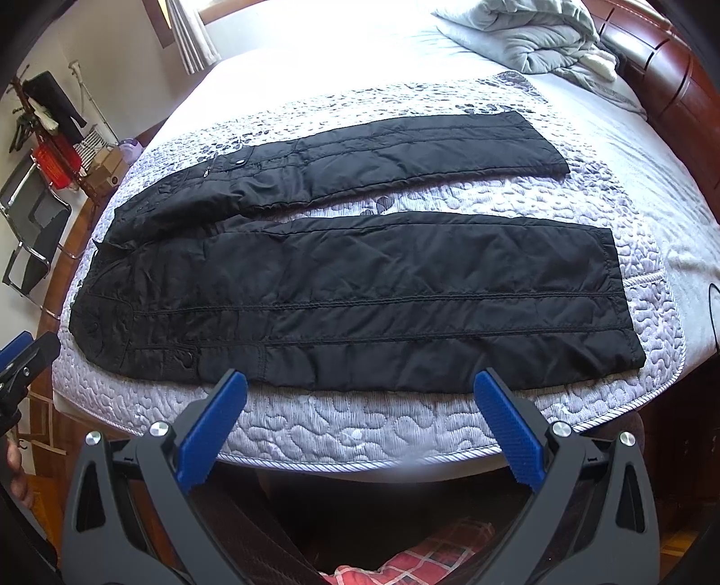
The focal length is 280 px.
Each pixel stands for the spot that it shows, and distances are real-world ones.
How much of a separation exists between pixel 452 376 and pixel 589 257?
0.241m

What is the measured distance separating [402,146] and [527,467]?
42.8 cm

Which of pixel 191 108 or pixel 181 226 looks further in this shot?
pixel 191 108

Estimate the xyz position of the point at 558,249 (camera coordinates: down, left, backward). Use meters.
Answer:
(-0.058, -0.239, -0.273)

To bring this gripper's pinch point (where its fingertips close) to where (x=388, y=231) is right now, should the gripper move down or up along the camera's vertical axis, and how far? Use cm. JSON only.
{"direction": "up", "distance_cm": 11.2}

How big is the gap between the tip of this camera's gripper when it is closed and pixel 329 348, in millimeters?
151

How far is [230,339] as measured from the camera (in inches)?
11.39

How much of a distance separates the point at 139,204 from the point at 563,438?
0.731 m

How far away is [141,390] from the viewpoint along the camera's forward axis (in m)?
0.280

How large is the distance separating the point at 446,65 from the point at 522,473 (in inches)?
37.86

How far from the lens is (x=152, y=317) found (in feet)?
1.022

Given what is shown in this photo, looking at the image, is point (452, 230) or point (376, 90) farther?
point (376, 90)

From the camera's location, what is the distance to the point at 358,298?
11.52 inches

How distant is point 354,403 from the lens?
10.15 inches

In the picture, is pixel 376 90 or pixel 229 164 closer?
pixel 229 164

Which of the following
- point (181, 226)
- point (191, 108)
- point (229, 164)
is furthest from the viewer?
point (191, 108)

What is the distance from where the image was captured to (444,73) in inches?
22.37

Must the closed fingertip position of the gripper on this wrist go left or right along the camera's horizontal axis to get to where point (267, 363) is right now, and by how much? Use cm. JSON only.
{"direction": "left", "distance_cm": 10.1}

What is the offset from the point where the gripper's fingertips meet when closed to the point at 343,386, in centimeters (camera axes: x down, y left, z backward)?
(5.1, 1.9, -13.1)

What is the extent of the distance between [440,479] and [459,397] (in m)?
0.103

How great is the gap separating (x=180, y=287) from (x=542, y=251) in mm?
468

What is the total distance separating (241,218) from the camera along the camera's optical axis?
1.147 feet

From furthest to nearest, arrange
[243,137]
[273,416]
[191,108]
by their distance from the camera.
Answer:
[191,108]
[243,137]
[273,416]

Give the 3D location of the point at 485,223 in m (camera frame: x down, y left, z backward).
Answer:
(-0.087, -0.148, -0.302)

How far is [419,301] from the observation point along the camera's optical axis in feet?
0.921

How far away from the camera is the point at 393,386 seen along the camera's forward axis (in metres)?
0.252

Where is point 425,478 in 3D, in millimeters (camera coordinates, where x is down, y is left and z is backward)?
(191, -66, -241)
